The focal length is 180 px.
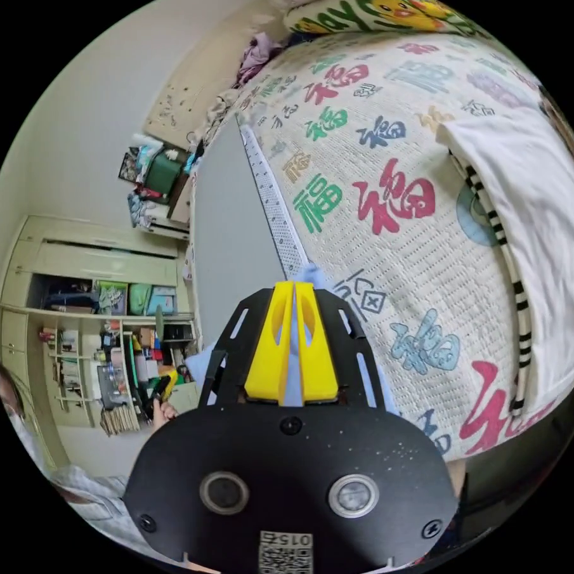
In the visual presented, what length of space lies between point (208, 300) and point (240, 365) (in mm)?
703

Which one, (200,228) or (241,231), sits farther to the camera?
(200,228)

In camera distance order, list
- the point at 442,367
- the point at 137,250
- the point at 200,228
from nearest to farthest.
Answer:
1. the point at 442,367
2. the point at 200,228
3. the point at 137,250

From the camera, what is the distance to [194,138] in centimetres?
127.0

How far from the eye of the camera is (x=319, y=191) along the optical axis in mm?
365

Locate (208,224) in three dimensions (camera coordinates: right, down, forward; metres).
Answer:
(-0.388, -0.306, 0.803)

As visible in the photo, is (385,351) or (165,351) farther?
(165,351)

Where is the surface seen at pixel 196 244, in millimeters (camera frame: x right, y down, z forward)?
(-506, -234, 912)

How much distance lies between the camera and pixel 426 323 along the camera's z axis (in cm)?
21.1

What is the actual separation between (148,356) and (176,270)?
1.50m

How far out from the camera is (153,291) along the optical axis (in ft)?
8.03

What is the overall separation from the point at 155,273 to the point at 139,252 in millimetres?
470

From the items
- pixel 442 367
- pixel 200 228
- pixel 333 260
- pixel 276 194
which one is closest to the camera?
pixel 442 367

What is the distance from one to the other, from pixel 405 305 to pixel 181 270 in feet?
11.00

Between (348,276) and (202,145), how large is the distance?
6.045 ft

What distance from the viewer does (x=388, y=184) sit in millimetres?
256

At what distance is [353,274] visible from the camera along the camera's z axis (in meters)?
0.30

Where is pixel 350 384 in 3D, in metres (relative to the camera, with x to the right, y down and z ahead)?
(0.024, 0.037, 0.059)

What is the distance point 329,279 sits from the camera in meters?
0.34

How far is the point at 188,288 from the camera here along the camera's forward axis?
108.43 inches

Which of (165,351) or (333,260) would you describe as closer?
(333,260)

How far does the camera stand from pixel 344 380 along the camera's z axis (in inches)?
2.40

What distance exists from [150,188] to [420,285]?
2598mm
